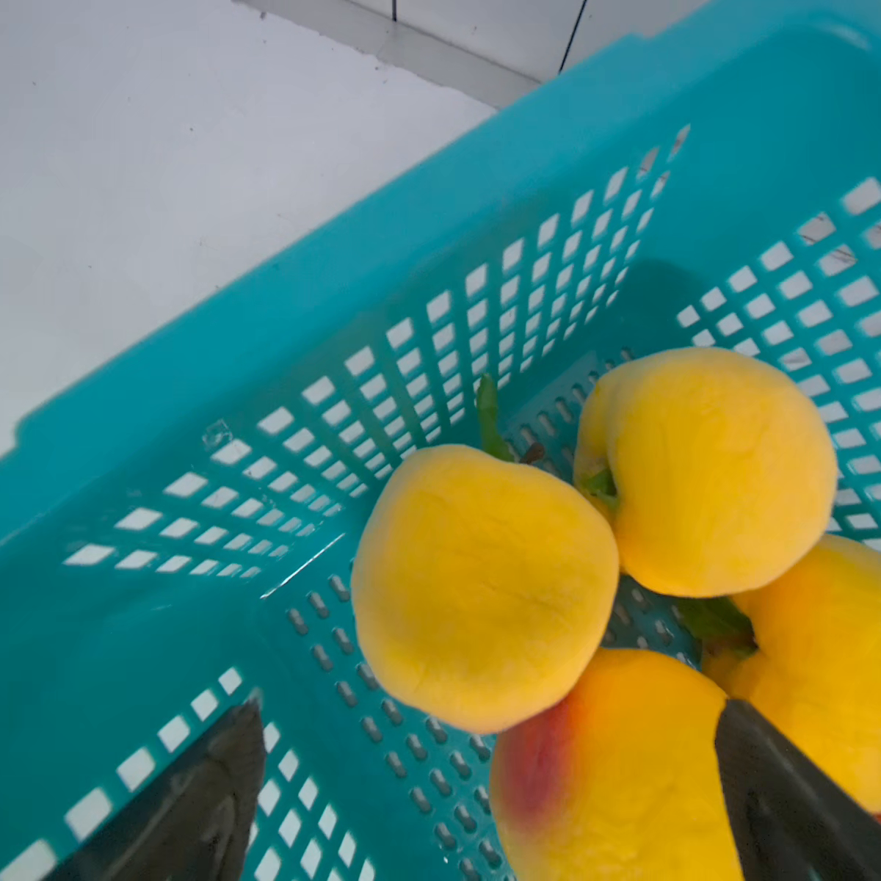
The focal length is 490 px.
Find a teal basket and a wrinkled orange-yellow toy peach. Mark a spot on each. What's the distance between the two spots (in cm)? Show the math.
Teal basket: pixel (751, 188), depth ~ 14.3 cm
Wrinkled orange-yellow toy peach: pixel (487, 552), depth ~ 11.7 cm
Offset in the image plane ~ 12.1 cm
Depth offset = 14.3 - 11.7 = 2.6 cm
Straight-line distance = sqrt(offset in the image plane**2 + depth offset**2) = sqrt(12.1**2 + 2.6**2) = 12.4 cm
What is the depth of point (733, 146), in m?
0.132
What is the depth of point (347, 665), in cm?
18.1
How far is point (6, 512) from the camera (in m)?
0.080
